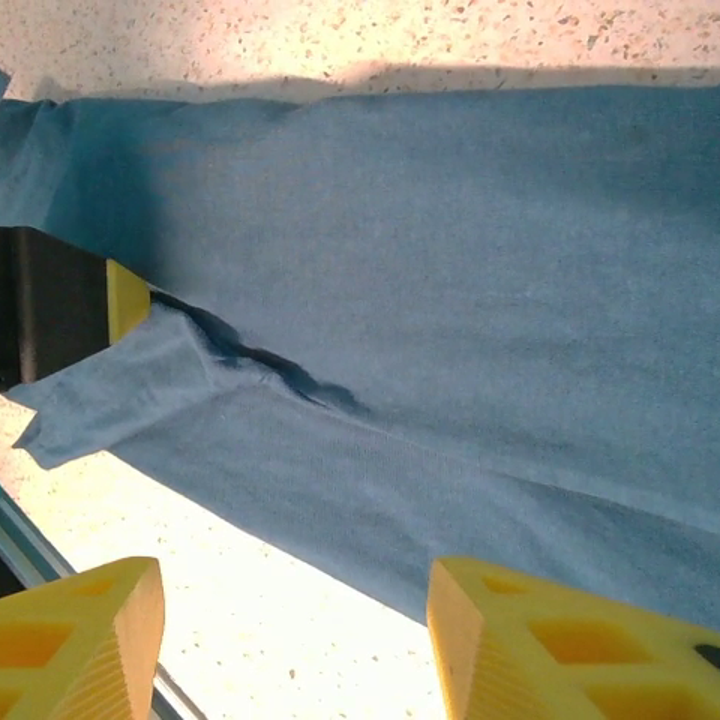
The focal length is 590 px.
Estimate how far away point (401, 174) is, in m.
0.223
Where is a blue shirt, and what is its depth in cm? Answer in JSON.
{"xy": [479, 300], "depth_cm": 20.9}
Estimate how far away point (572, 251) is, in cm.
19.0
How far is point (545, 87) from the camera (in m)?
0.192
